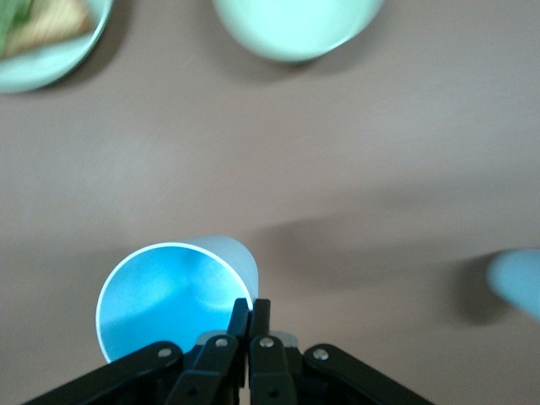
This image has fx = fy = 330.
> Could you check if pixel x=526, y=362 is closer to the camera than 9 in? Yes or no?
No.
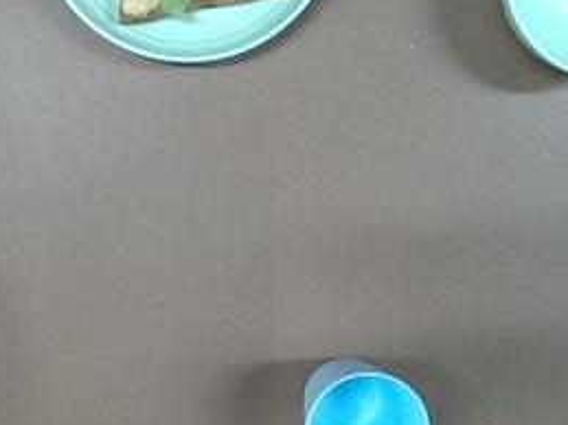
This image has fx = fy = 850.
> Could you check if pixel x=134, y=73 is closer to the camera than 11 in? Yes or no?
No.
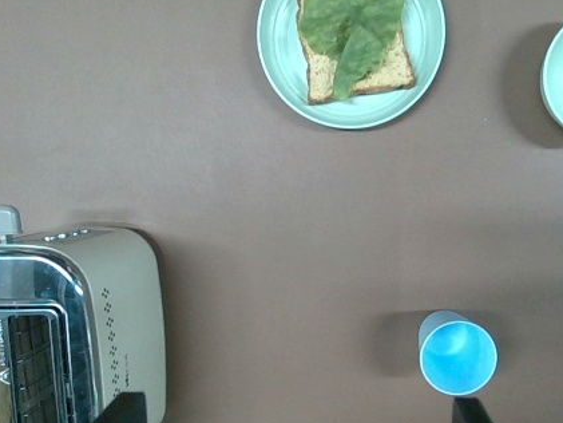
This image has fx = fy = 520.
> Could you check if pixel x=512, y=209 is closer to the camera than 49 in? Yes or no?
Yes.
